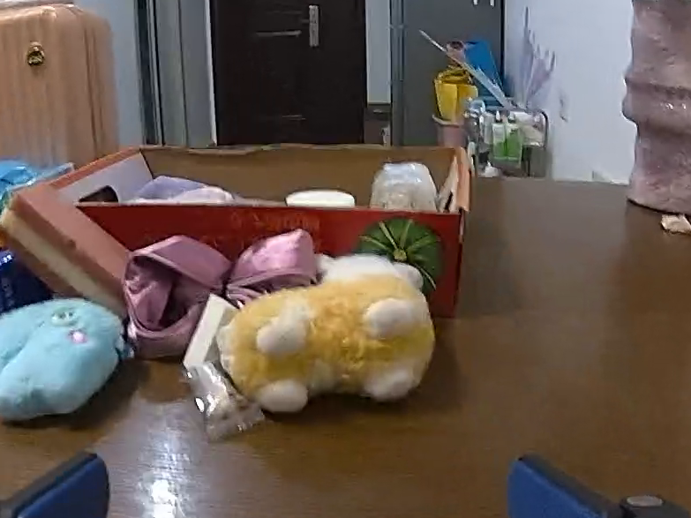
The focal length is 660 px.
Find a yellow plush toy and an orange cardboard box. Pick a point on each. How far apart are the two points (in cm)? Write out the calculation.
Yellow plush toy: at (334, 340), depth ≈ 30.0 cm
Orange cardboard box: at (207, 225), depth ≈ 40.4 cm
Difference in the image plane ≈ 10.0 cm
Depth difference = 40.4 - 30.0 = 10.4 cm
Total distance = sqrt(difference in the image plane^2 + depth difference^2) = sqrt(10.0^2 + 10.4^2) = 14.4 cm
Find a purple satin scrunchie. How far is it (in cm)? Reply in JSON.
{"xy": [213, 278], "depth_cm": 37.5}
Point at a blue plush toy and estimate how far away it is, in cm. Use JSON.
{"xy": [43, 354], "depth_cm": 30.6}
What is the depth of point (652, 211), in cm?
64.5
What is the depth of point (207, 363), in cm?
32.8
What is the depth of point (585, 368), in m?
0.344
